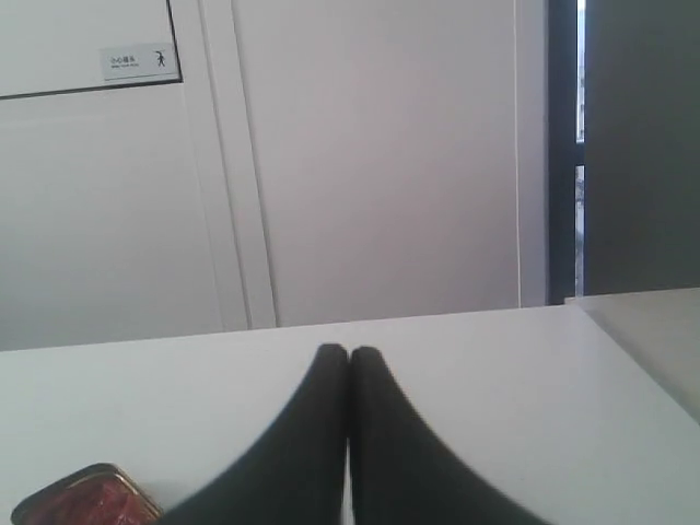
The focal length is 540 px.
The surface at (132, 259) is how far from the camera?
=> 110.9 cm.
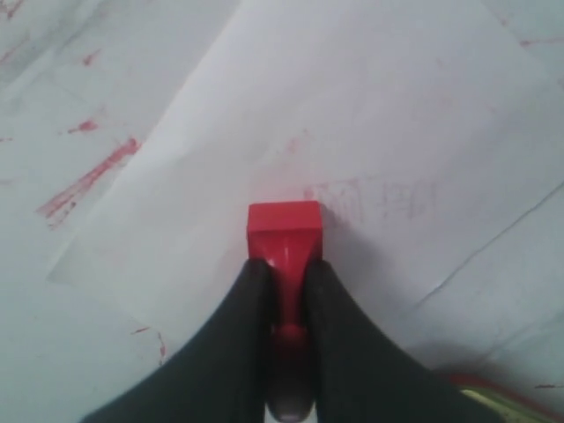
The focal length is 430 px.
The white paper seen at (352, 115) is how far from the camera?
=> 10.6 cm.
